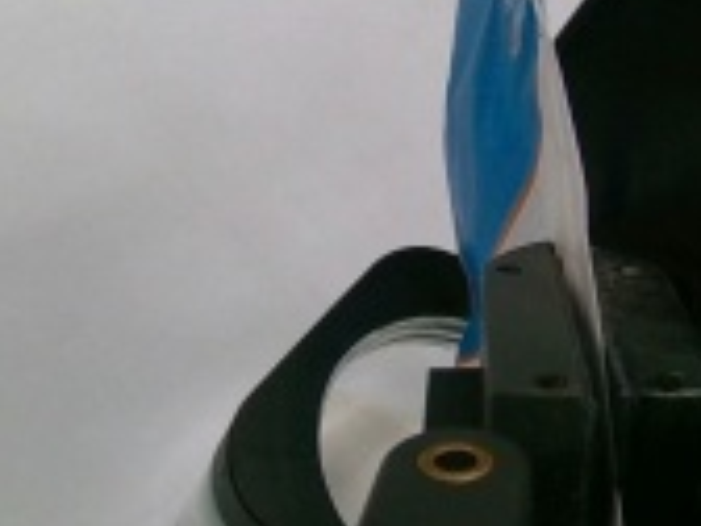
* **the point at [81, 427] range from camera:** 23.4 centimeters
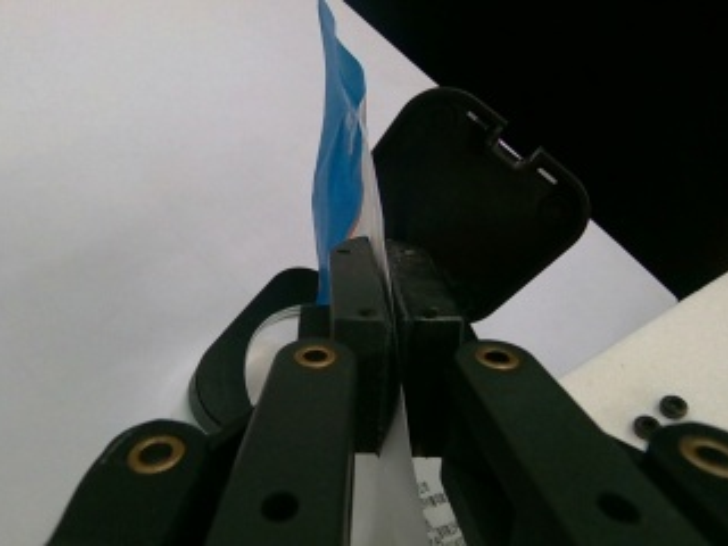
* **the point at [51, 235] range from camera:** 23.7 centimeters
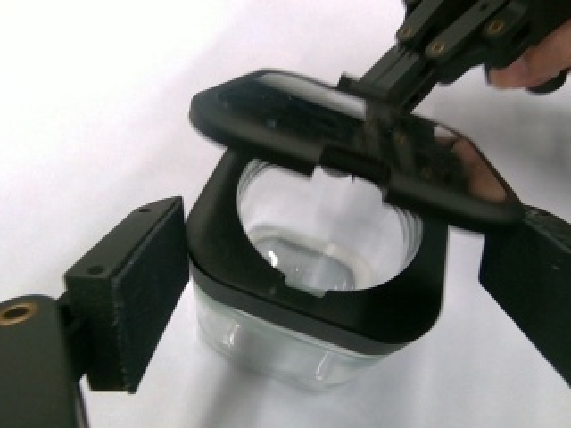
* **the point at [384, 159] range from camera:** 9.6 centimeters
